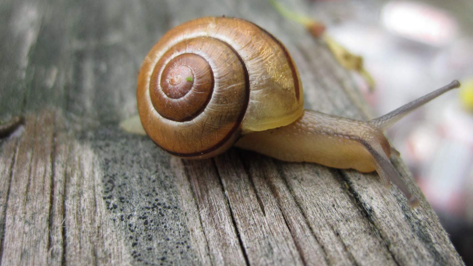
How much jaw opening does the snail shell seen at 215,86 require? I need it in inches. The snail shell seen at 215,86: about 0.8 inches.
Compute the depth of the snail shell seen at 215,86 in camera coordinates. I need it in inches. 2.6 inches from the camera.
